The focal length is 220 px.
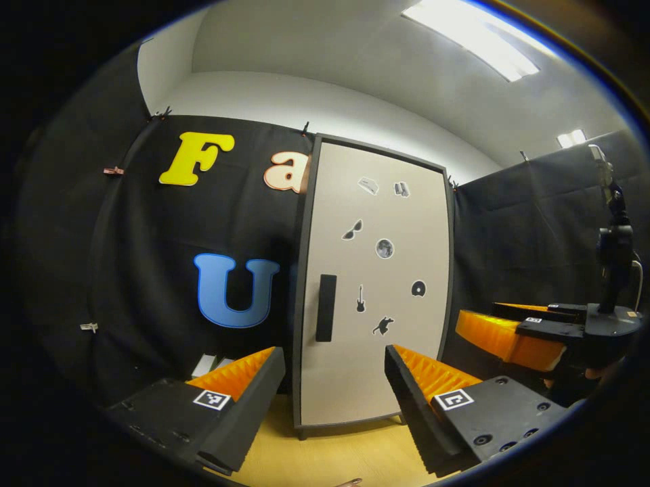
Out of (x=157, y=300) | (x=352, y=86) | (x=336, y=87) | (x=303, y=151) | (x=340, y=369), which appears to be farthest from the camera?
(x=352, y=86)

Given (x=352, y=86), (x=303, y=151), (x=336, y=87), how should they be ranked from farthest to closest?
(x=352, y=86) > (x=336, y=87) > (x=303, y=151)

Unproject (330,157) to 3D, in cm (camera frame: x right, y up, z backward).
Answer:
(1.0, 23.1, -47.3)

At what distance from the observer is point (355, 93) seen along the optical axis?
1.386 m

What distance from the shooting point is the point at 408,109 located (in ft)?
5.467

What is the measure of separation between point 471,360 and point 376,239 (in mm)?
1043

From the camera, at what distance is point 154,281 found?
0.633 metres

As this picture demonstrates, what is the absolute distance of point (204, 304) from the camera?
69.7 cm

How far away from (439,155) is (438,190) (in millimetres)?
1419

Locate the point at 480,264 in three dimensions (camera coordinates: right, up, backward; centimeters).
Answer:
(84.5, -12.7, -95.8)

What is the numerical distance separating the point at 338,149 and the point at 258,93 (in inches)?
42.71

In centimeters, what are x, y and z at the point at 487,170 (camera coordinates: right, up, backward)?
(181.8, 95.2, -181.0)

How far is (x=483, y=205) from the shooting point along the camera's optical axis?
103.8cm

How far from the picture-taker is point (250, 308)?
30.05 inches

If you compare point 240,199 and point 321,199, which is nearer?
point 321,199

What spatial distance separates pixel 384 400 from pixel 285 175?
1010mm

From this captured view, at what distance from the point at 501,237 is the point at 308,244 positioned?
1083mm

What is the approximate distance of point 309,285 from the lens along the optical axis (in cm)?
41.0

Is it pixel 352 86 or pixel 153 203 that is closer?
pixel 153 203

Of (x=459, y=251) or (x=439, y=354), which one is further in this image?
(x=459, y=251)

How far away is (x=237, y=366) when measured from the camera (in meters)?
0.109

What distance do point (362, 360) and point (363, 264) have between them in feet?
0.776

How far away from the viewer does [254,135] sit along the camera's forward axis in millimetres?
908
